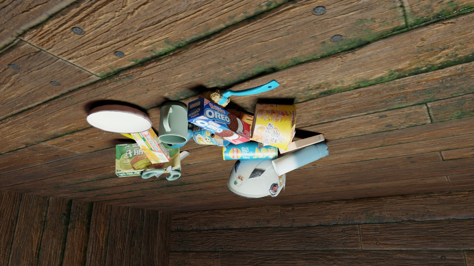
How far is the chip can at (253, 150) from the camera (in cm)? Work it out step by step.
Edges: (222, 151), (277, 149)
True size across the view ≈ 21.5 cm
Apparent size = √((277 - 222)² + (151 - 149)²) = 55 px
Focal length ≈ 340 px
Distance from the camera = focal length × true size / apparent size = 340 × 21.5 / 55 = 132.9 cm
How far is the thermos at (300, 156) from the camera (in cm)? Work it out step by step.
Edges: (274, 168), (327, 146)
True size across the view ≈ 22.2 cm
Apparent size = √((327 - 274)² + (168 - 146)²) = 57 px
Distance from the camera = focal length × true size / apparent size = 340 × 22.2 / 57 = 132.4 cm
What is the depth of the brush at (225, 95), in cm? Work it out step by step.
Edges: (199, 97), (279, 83)
True size across the view ≈ 20.8 cm
Apparent size = √((279 - 199)² + (97 - 83)²) = 81 px
Distance from the camera = focal length × true size / apparent size = 340 × 20.8 / 81 = 87.3 cm
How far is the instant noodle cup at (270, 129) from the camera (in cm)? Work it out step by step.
Edges: (280, 104), (280, 148)
True size across the view ≈ 12.8 cm
Apparent size = 148 - 104 = 44 px
Distance from the camera = focal length × true size / apparent size = 340 × 12.8 / 44 = 98.9 cm
